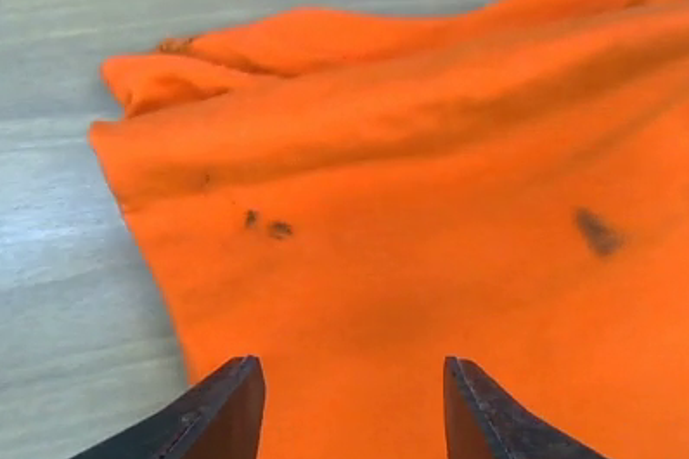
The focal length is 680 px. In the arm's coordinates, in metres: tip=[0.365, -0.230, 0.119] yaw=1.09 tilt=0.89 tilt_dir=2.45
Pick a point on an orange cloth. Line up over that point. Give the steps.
Orange cloth: pixel (509, 184)
Spot straight below the gripper: (297, 337)
Gap right in the picture ≈ 0.077 m
Gap up in the picture ≈ 0.055 m
Picture right, in the arm's axes = (cos(yaw), sin(yaw)) = (cos(1.09), sin(1.09)) = (0.462, 0.887)
Picture up, in the arm's axes = (-sin(yaw), cos(yaw)) = (-0.887, 0.462)
Move = gap right · picture right + gap up · picture up = 0.077 · (0.462, 0.887) + 0.055 · (-0.887, 0.462) = (-0.013, 0.094) m
New position = tip + move = (0.365, -0.230) + (-0.013, 0.094) = (0.352, -0.136) m
Length of the move = √((-0.013)² + 0.094²) = 0.095 m
Lined up to begin with (within 0.02 m)? 0.095 ≥ 0.02, so no
